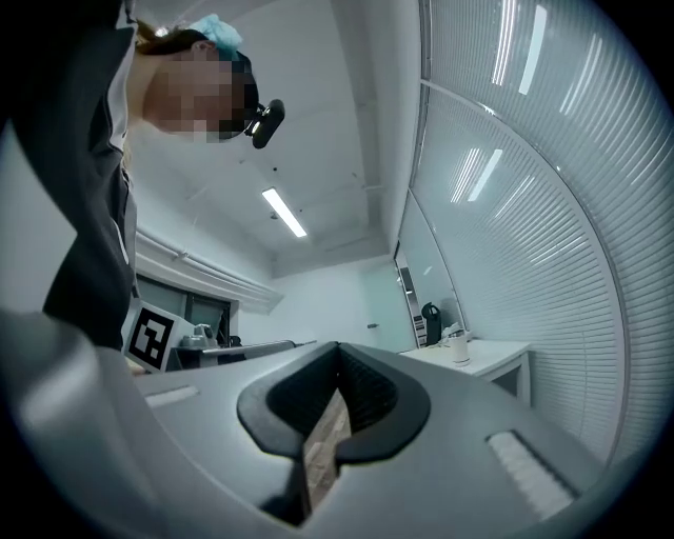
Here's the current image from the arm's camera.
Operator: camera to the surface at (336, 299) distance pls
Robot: 132.8in.
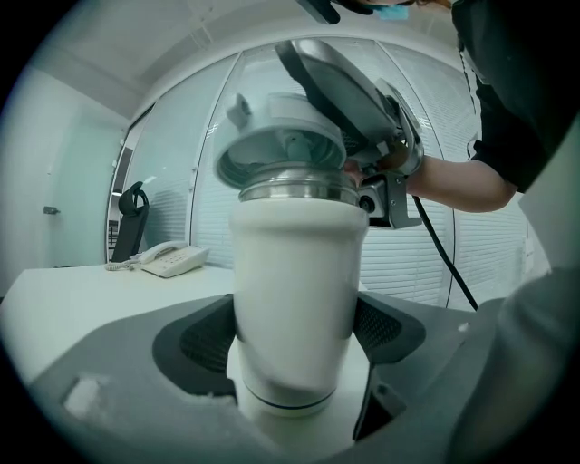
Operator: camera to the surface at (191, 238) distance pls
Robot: 20.1in.
